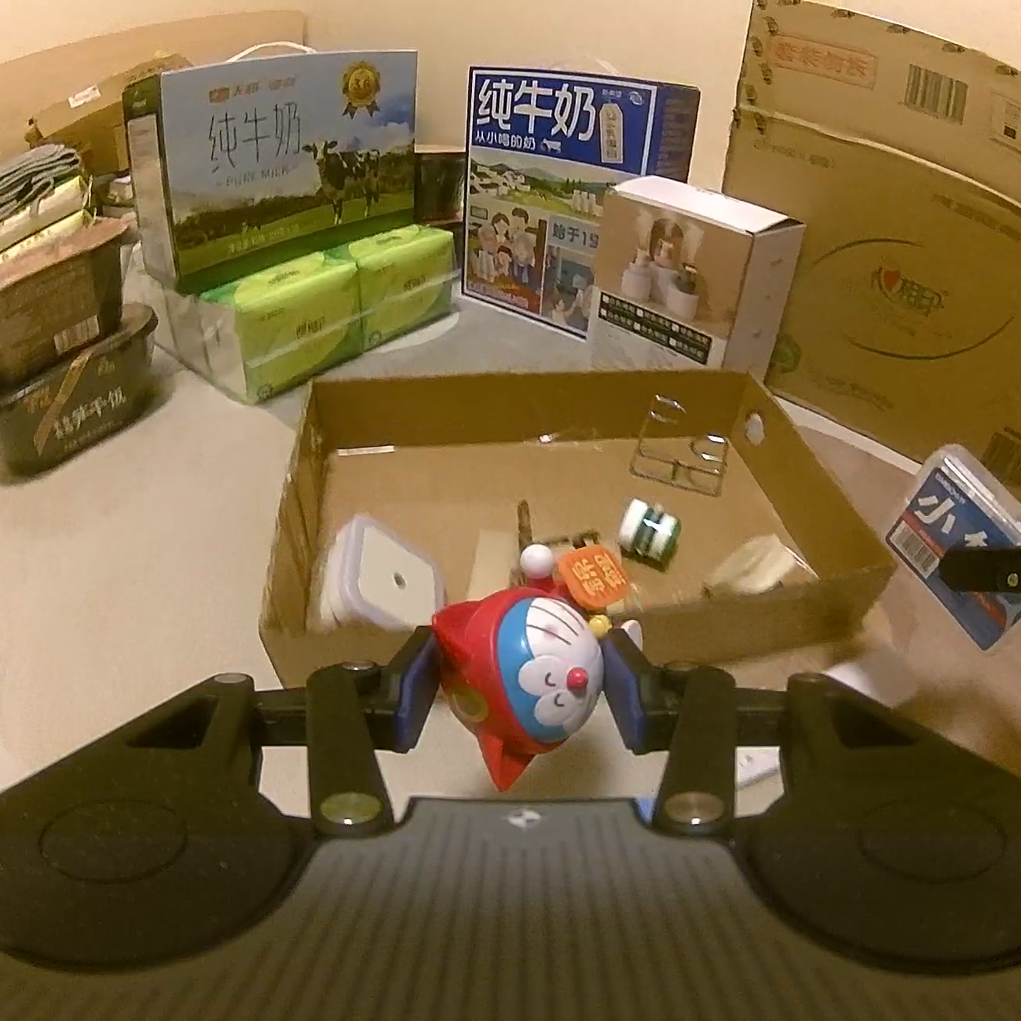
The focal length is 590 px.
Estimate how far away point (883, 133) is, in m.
0.355
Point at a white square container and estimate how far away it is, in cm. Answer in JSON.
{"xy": [382, 578], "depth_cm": 27.8}
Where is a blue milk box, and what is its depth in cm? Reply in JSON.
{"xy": [563, 197], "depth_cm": 52.6}
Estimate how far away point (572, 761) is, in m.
0.263
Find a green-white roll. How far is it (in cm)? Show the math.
Pixel: (649, 531)
Opposite edges: (620, 522), (677, 545)
Apparent size = √((677 − 620)² + (545 − 522)²) = 61 px
Real size ≈ 3.8 cm
Distance from the camera = focal length × real size ÷ apparent size = 590 × 3.8 ÷ 61 = 36.8 cm
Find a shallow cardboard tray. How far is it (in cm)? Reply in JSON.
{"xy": [814, 488], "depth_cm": 36.3}
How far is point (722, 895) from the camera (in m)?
0.046
